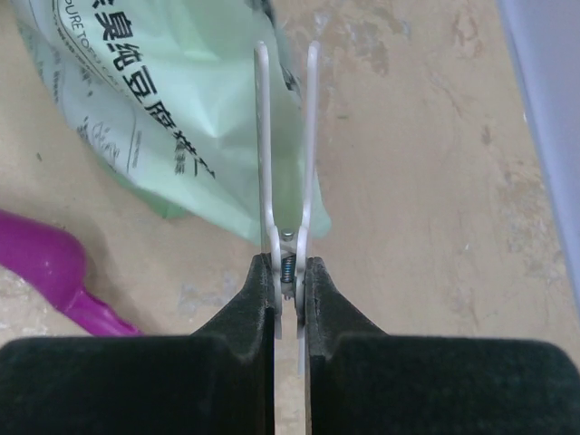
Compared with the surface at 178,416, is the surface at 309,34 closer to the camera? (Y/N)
N
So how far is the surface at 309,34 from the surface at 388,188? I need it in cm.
About 18 cm
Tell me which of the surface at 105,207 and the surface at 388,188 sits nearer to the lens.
The surface at 105,207
